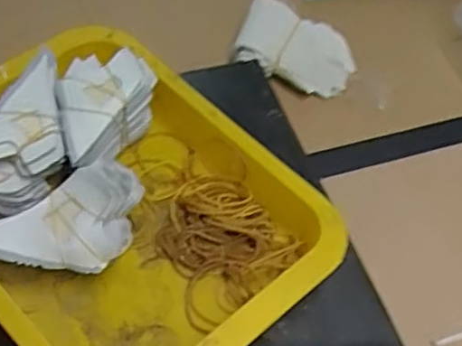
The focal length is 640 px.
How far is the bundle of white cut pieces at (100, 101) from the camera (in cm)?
42.5
